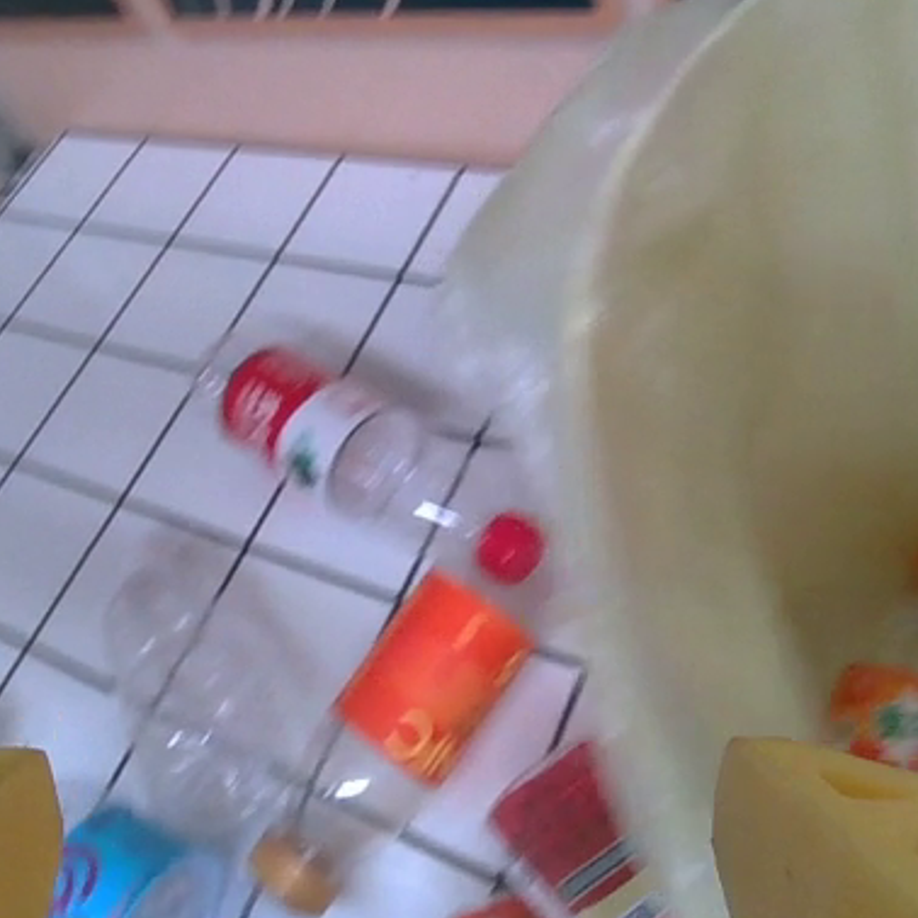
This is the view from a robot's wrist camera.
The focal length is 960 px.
### Compute the depth of the red label near (275,382) in camera coordinates. Round it. Tell me briefly.
The camera is 51cm from the red label near (275,382).

### Right or left: which way to slide the gripper toward the red label near (275,382)? Tell me briefly.
I'd say left.

